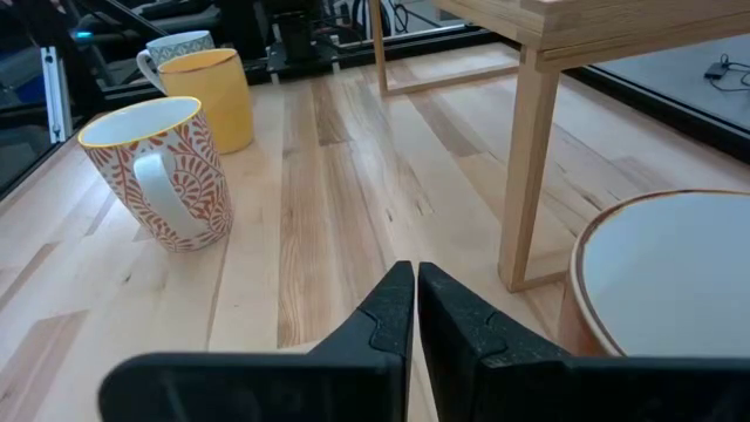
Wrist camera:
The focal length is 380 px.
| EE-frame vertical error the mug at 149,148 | 0.6 cm up. |
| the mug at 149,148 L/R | Left. |
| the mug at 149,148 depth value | 26.0 cm. |
